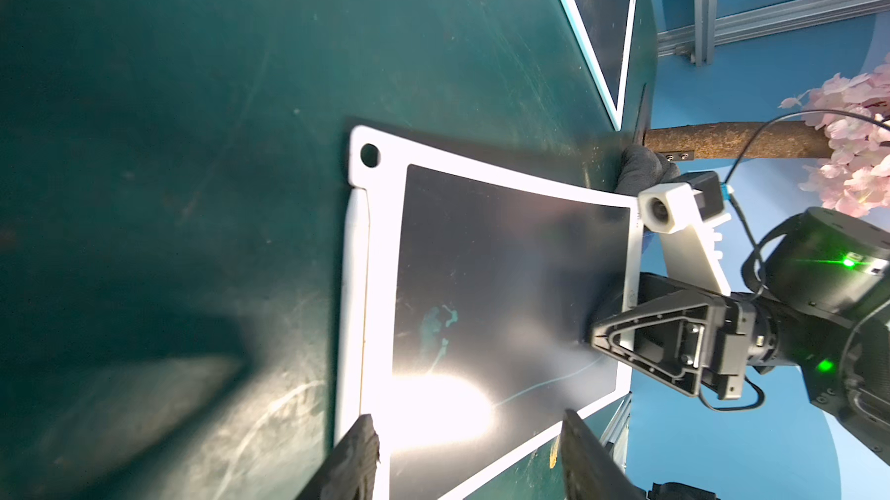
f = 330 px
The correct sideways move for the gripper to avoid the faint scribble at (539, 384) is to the left.
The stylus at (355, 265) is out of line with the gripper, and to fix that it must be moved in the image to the right.
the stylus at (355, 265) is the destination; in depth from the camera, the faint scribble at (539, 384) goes closer
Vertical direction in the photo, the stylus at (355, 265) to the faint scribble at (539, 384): down.
